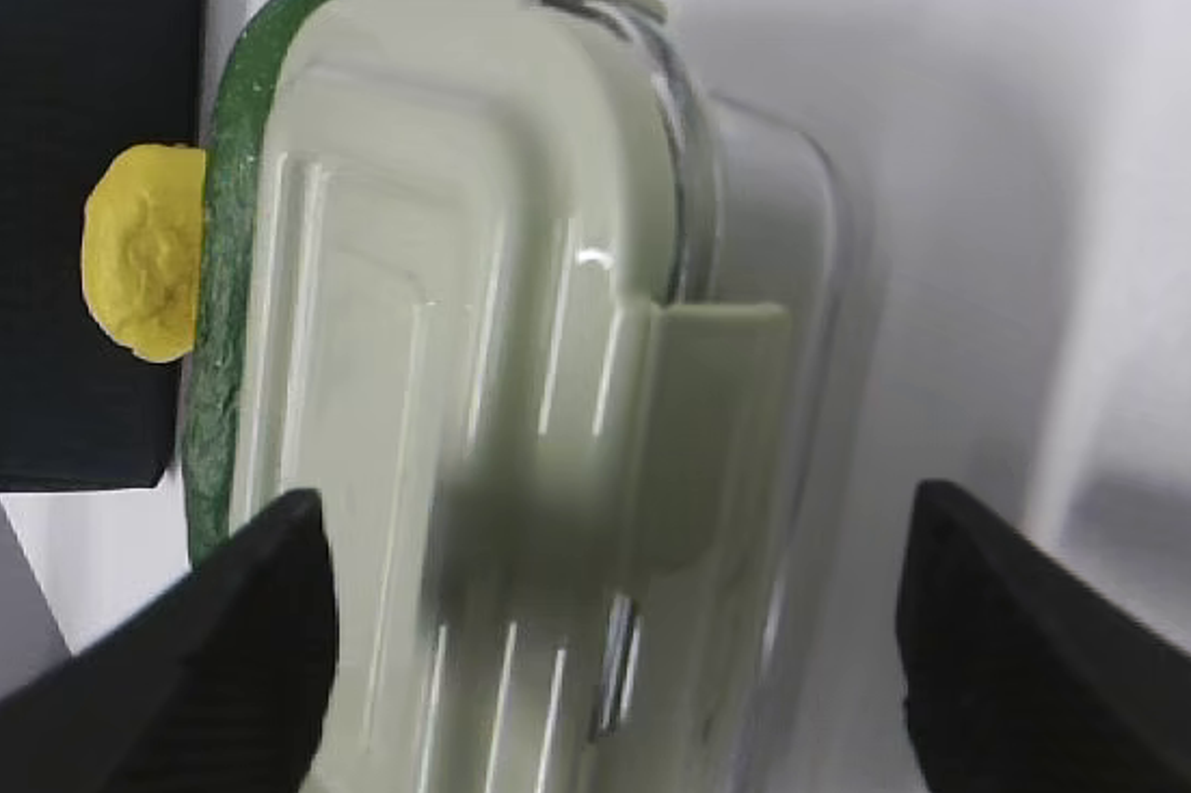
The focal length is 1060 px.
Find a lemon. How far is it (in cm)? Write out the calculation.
Location: (143, 223)
Edges: (134, 354), (147, 145)
Apparent size = sqrt((147 - 134)^2 + (354 - 145)^2) = 209 px
Actual size: about 6.5 cm
Distance from the camera = focal length * actual size / apparent size = 1060 * 6.5 / 209 = 33.0 cm
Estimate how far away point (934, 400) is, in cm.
14.2
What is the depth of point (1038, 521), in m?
0.13
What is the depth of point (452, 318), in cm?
13.0
